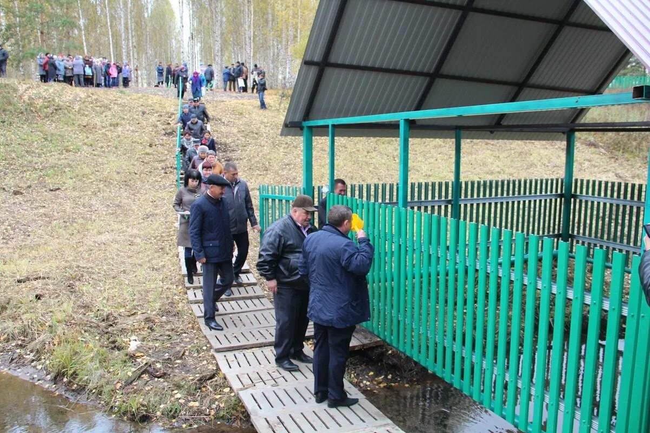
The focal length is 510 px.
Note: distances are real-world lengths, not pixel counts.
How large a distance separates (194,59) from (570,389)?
1695 inches

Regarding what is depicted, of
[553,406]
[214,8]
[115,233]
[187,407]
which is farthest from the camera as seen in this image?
[214,8]

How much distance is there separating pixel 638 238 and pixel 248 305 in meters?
6.42

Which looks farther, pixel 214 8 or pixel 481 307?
pixel 214 8

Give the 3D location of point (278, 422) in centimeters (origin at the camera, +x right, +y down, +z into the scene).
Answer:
(-39, 173, 428)

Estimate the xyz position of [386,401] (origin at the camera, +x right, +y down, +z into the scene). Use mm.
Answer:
(656, 1978, 5484)

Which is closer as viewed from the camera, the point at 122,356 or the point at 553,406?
the point at 553,406

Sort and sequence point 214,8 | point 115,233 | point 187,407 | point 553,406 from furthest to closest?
point 214,8, point 115,233, point 187,407, point 553,406

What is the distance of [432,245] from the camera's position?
4.73m

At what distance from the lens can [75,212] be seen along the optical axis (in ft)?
41.1

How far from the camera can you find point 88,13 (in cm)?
4178

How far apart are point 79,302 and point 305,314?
11.8 ft

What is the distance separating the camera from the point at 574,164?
833 inches

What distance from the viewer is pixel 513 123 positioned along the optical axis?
9.03 meters

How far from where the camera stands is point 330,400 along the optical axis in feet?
14.8

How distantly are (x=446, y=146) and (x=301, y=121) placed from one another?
16.6 m

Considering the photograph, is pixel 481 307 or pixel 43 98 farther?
pixel 43 98

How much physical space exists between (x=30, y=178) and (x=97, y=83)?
11826 millimetres

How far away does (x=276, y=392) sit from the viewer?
4788mm

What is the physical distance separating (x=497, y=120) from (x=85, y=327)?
7.12 meters

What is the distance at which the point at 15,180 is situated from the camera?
14527 millimetres

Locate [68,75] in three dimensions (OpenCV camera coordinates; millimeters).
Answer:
(-11605, -6390, 23137)

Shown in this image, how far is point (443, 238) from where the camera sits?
4602 millimetres
